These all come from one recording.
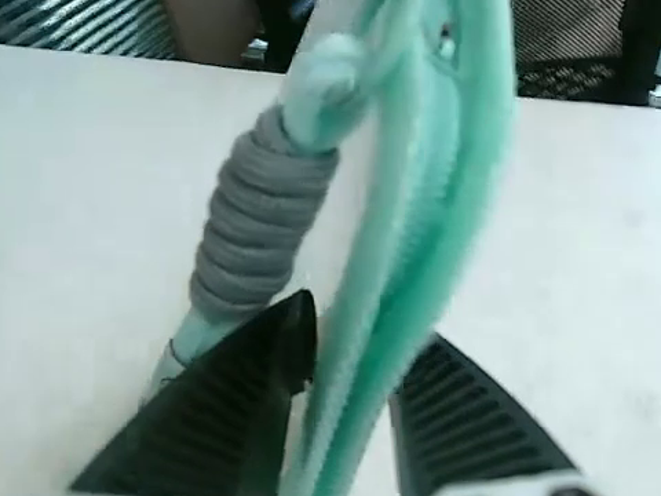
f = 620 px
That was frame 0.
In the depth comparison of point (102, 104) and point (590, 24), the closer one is point (102, 104).
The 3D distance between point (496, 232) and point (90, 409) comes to 0.230m.
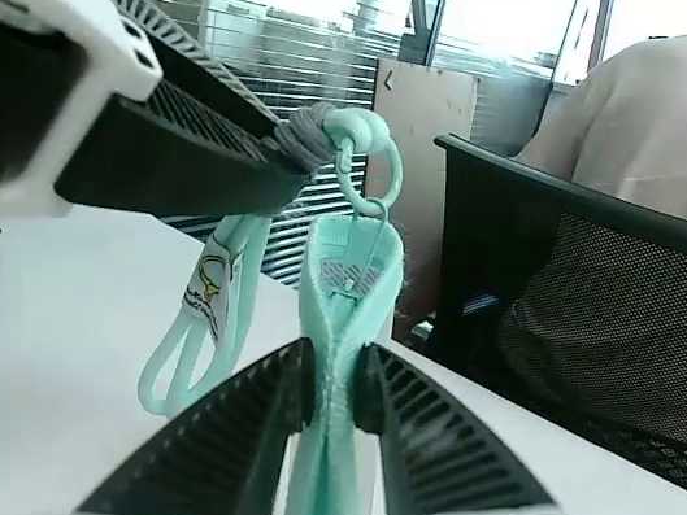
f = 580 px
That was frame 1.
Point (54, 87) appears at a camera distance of 0.093m.
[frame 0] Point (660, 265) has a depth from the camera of 0.327m.
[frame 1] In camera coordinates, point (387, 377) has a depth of 0.118m.
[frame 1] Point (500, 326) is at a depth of 0.769m.
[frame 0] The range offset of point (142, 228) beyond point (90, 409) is 0.096m.
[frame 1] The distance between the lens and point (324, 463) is 0.129m.
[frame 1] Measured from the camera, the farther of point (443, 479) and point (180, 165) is point (180, 165).
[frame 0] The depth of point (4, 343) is 0.321m.
